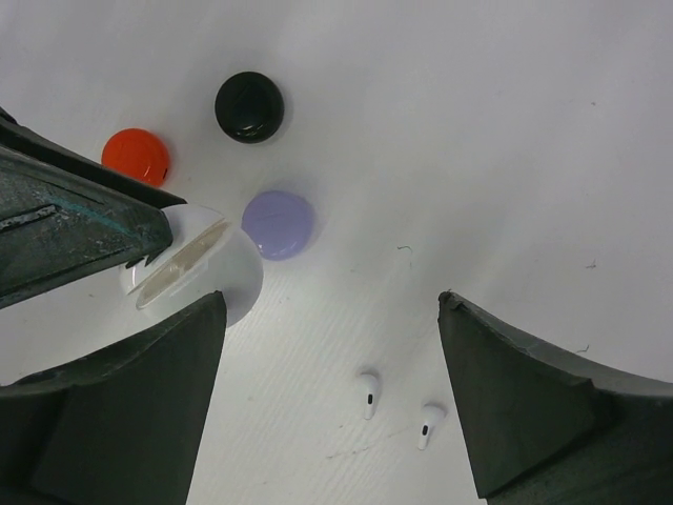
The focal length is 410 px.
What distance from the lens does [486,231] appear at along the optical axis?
0.919ft

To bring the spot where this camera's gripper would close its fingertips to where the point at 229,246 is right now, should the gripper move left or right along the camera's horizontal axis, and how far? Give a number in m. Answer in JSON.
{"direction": "left", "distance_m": 0.035}

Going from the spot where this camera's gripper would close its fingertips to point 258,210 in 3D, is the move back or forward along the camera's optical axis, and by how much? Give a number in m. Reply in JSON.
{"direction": "forward", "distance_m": 0.131}

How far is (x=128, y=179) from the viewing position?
0.155 meters

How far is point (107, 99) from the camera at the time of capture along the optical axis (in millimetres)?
312

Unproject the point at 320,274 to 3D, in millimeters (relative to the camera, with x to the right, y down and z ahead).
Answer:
(-12, 14, 295)

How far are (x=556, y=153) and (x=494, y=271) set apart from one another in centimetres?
8.9

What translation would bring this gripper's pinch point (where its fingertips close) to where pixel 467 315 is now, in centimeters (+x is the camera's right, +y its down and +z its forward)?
(4.0, 0.1, -3.1)

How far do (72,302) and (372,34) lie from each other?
305mm

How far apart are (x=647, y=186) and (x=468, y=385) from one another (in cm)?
23.8

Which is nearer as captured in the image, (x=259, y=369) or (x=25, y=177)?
(x=25, y=177)

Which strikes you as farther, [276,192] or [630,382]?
[276,192]

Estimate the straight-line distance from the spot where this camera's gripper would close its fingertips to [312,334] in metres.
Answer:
0.154

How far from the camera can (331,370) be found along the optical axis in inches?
11.65

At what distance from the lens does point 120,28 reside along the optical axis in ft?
1.015

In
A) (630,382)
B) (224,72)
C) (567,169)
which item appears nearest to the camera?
(630,382)

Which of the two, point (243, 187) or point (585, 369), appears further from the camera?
point (243, 187)

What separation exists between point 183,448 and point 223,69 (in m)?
0.272

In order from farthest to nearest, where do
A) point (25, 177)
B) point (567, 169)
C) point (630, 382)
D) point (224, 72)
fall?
1. point (224, 72)
2. point (567, 169)
3. point (25, 177)
4. point (630, 382)

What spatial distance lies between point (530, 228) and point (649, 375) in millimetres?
124

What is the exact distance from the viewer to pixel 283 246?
278 millimetres

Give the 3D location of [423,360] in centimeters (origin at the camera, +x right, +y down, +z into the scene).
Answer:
(6.1, 7.5, 28.7)

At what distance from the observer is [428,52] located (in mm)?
282

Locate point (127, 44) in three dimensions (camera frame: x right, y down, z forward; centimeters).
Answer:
(-15.9, -15.9, 30.9)

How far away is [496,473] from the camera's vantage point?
0.319 ft

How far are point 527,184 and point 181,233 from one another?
231 millimetres

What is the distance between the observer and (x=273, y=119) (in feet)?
0.927
